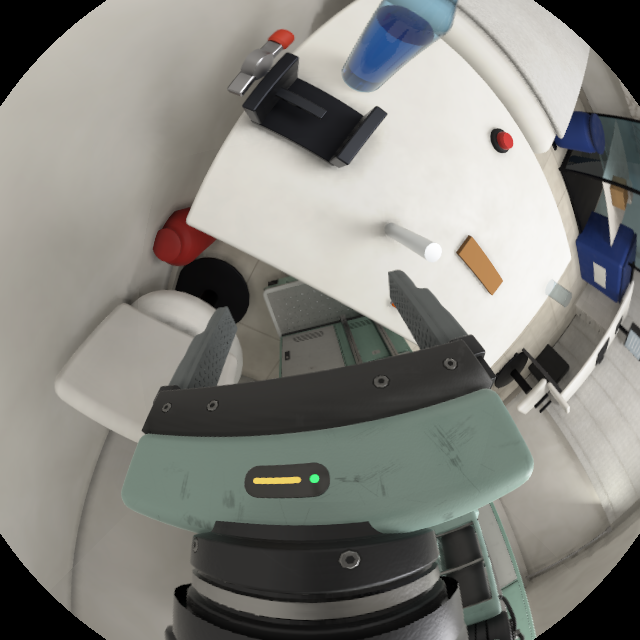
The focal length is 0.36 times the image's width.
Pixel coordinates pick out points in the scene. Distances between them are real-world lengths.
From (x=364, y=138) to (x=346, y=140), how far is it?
0.097ft

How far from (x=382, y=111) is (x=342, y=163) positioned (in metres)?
0.097

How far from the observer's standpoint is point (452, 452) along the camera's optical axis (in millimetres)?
37

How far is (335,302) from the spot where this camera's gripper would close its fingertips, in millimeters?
965

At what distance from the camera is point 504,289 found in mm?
476

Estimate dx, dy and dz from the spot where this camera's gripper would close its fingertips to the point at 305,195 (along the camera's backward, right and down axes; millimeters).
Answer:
(-178, -15, -184)

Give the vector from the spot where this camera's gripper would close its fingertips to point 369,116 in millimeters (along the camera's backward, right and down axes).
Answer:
(-59, 71, -248)

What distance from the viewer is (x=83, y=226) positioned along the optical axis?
25.2 centimetres

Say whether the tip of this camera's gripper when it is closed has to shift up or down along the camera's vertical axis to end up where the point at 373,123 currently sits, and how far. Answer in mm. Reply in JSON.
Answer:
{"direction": "up", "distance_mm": 240}

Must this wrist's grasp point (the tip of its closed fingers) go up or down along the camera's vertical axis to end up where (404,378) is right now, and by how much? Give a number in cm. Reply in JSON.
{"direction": "down", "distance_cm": 2.8}

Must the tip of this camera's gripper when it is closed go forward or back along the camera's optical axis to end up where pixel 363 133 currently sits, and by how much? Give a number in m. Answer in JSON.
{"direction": "forward", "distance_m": 0.073}

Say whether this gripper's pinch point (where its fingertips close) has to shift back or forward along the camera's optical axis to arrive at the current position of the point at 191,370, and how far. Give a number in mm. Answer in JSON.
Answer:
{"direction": "back", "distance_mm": 52}

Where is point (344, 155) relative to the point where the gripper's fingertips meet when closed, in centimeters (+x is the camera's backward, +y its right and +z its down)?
(-8.8, 3.9, -19.5)

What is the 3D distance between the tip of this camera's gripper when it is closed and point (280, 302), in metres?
0.943

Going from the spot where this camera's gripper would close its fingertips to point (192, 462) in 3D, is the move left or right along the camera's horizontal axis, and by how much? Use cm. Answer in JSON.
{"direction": "left", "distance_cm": 2.5}

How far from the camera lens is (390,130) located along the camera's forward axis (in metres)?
0.277

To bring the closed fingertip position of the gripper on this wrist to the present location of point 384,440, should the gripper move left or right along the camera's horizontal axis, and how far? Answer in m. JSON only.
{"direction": "right", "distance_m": 0.022}

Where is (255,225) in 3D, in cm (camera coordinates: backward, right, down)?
(-34.6, -10.5, -15.4)

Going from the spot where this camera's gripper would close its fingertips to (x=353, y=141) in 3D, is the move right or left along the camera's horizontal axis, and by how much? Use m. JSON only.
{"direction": "right", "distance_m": 0.050}

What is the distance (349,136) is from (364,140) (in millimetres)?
29
